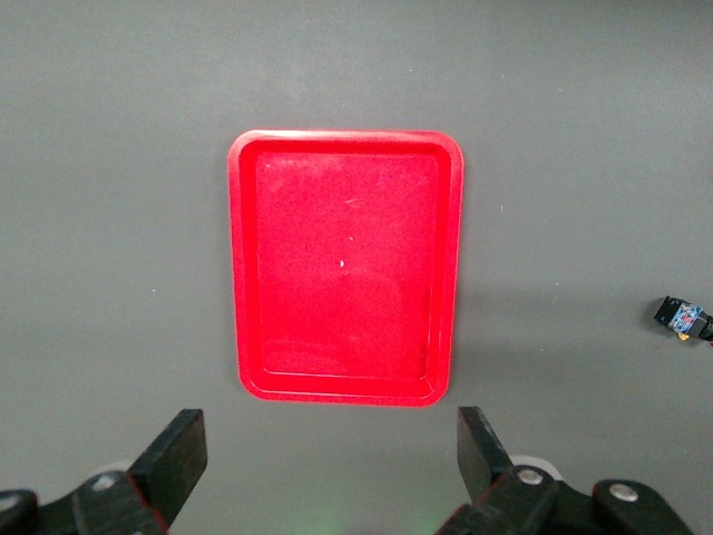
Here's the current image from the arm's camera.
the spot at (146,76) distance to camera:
49.7 centimeters
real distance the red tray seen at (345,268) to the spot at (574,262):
27.5 centimeters
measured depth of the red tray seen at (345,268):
53.3 centimeters
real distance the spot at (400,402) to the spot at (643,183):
38.5 centimeters
